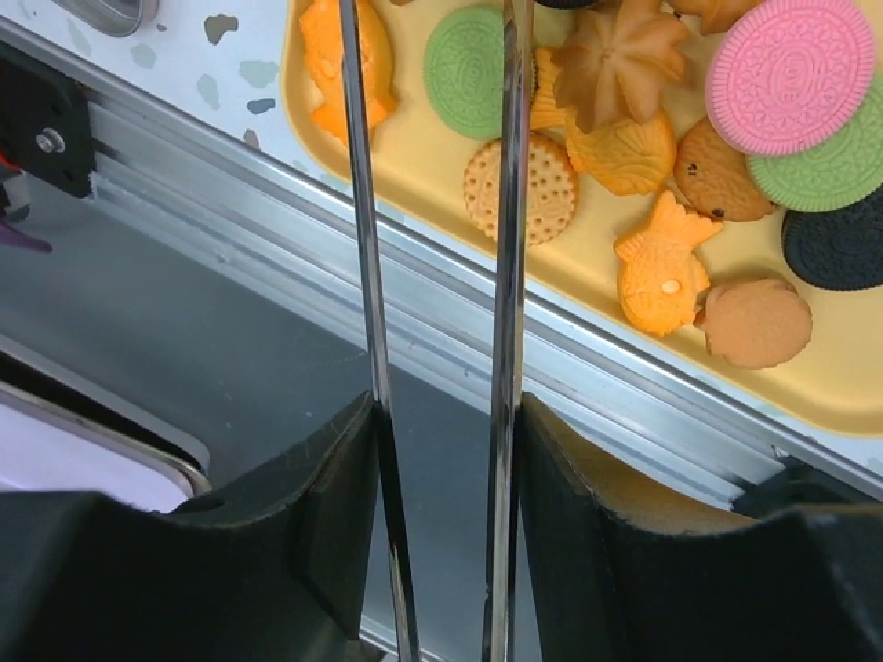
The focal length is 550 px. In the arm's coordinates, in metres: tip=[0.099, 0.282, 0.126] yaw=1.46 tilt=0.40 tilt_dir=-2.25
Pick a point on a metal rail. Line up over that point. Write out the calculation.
Metal rail: pixel (414, 276)
Spot straight below the gripper: (534, 234)
Offset right in the image ≈ -0.062 m
Offset up in the image ≈ -0.041 m
Image right, in the arm's axes = (cos(yaw), sin(yaw)) = (cos(1.46), sin(1.46)) = (0.111, 0.994)
Image up, in the arm's axes = (-sin(yaw), cos(yaw)) = (-0.994, 0.111)
Move = offset right × image right + offset up × image up = -0.062 × (0.111, 0.994) + (-0.041) × (-0.994, 0.111) = (0.034, -0.066) m
Target = tip + move = (0.099, 0.282) + (0.034, -0.066) = (0.133, 0.216) m
Distance to move = √(0.034² + (-0.066)²) = 0.074 m
Lined up to begin with (within 0.02 m)? 0.074 ≥ 0.02, so no
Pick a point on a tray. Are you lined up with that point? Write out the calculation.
Tray: pixel (856, 373)
Spot straight below the gripper: (534, 234)
Offset right in the image ≈ 0.143 m
Offset up in the image ≈ -0.048 m
Image right, in the arm's axes = (cos(yaw), sin(yaw)) = (cos(1.46), sin(1.46)) = (0.111, 0.994)
Image up, in the arm's axes = (-sin(yaw), cos(yaw)) = (-0.994, 0.111)
Move = offset right × image right + offset up × image up = 0.143 × (0.111, 0.994) + (-0.048) × (-0.994, 0.111) = (0.064, 0.137) m
Target = tip + move = (0.099, 0.282) + (0.064, 0.137) = (0.163, 0.419) m
Distance to move = √(0.064² + 0.137²) = 0.151 m
Lined up (within 0.02 m)? 0.151 ≥ 0.02, so no
